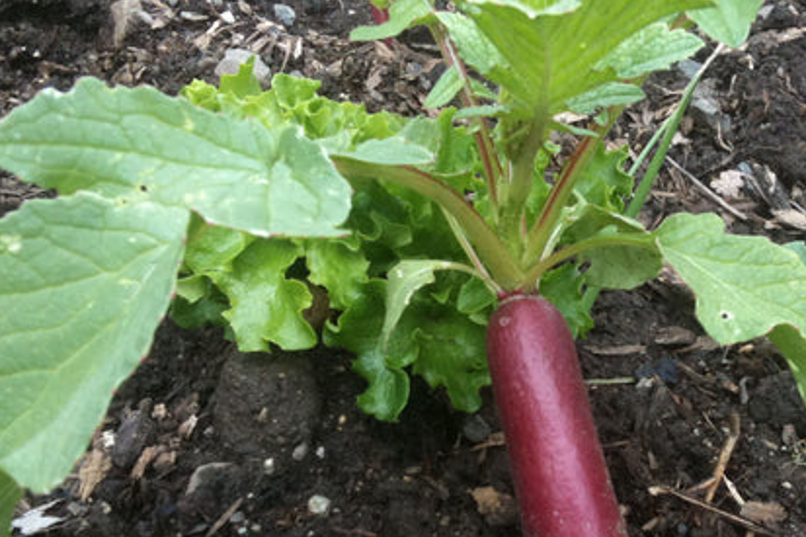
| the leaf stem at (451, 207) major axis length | 0.073 metres. |
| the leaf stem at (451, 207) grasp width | 0.008 metres. |
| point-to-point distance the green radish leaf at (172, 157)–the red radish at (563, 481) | 0.165 metres. |
